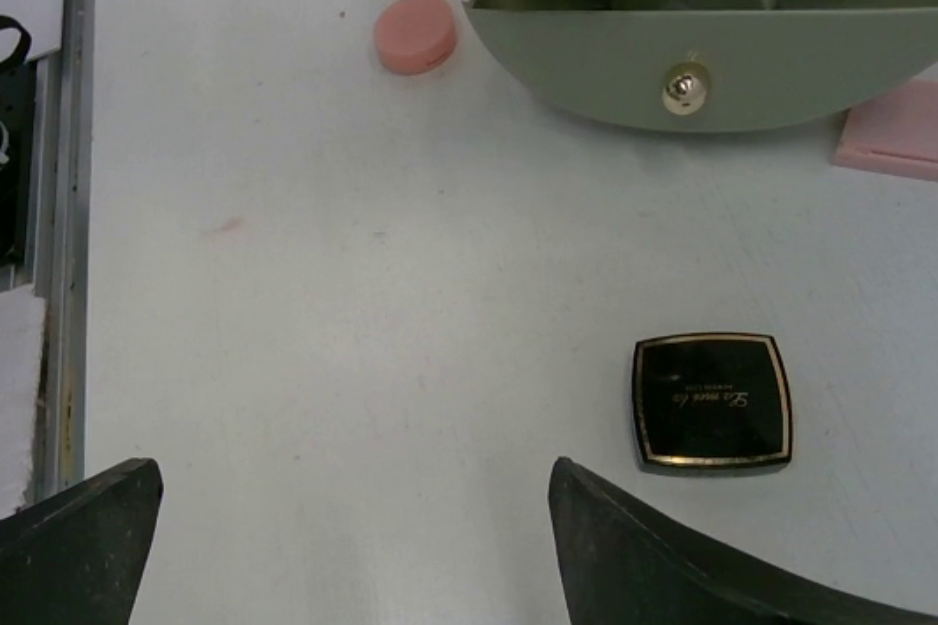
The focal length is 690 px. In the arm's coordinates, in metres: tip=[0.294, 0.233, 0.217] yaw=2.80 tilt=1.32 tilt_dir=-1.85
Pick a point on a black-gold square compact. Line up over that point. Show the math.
Black-gold square compact: at (713, 404)
Spot straight below the gripper: (465, 607)
Error right in the picture ≈ 0.120 m
Error up in the picture ≈ 0.083 m
Picture right, in the arm's axes = (cos(yaw), sin(yaw)) = (cos(2.80), sin(2.80)) = (-0.942, 0.335)
Picture up, in the arm's axes = (-sin(yaw), cos(yaw)) = (-0.335, -0.942)
Move = error right · picture right + error up · picture up = 0.120 · (-0.942, 0.335) + 0.083 · (-0.335, -0.942) = (-0.141, -0.038) m
Target = tip + move = (0.294, 0.233) + (-0.141, -0.038) = (0.153, 0.195) m
Distance to move = √((-0.141)² + (-0.038)²) = 0.146 m
Lined up already (within 0.02 m)? 0.146 ≥ 0.02, so no
